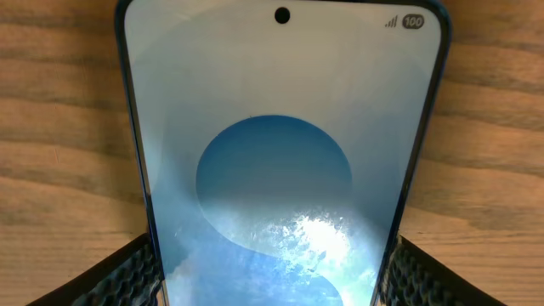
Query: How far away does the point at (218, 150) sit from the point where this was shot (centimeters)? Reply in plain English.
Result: Roughly 7.4 cm from the viewpoint.
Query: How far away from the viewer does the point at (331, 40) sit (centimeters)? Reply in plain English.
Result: Approximately 6.3 cm.
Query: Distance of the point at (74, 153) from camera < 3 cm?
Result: nope
